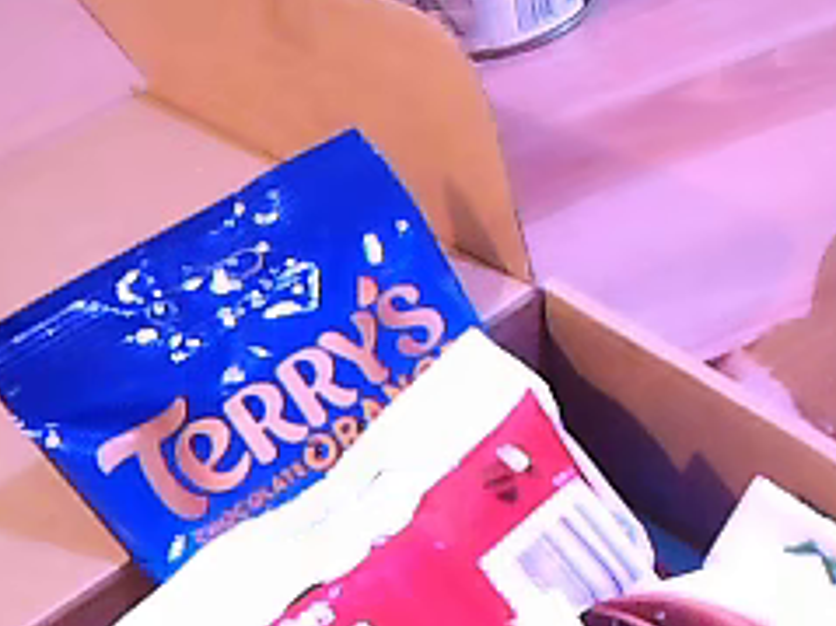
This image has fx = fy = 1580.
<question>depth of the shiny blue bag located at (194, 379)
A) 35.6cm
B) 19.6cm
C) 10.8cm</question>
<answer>A</answer>
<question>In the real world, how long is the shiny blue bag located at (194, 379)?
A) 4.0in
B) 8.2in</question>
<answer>A</answer>
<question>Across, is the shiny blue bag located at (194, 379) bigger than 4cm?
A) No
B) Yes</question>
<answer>B</answer>
